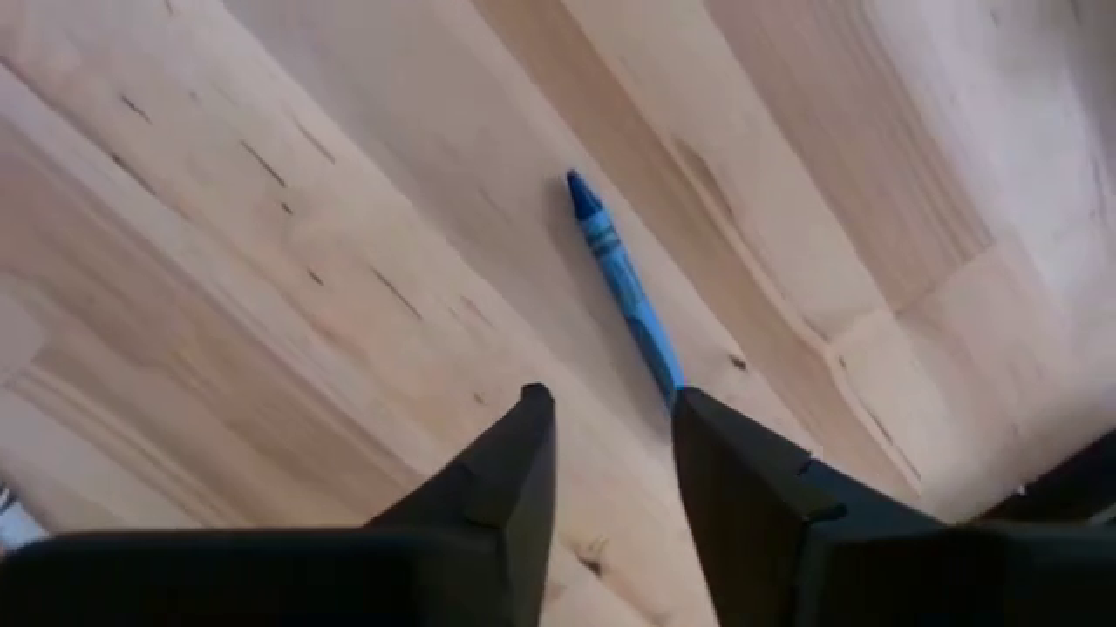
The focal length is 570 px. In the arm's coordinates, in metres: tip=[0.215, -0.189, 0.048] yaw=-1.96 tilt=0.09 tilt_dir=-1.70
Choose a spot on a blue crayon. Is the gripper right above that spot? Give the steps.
Blue crayon: at (623, 289)
Where the gripper would land: (587, 310)
Gap right in the image ≈ 0.009 m
Gap up in the image ≈ 0.006 m
Image right, in the arm's axes = (cos(yaw), sin(yaw)) = (cos(-1.96), sin(-1.96)) = (-0.379, -0.925)
Image up, in the arm's axes = (-sin(yaw), cos(yaw)) = (0.925, -0.379)
Move = gap right × image right + gap up × image up = 0.009 × (-0.379, -0.925) + 0.006 × (0.925, -0.379) = (0.002, -0.011) m
Goal = tip + move = (0.215, -0.189) + (0.002, -0.011) = (0.217, -0.200) m
Distance to move = √(0.002² + (-0.011)²) = 0.011 m
Lined up (within 0.02 m)? 0.011 < 0.02, so yes
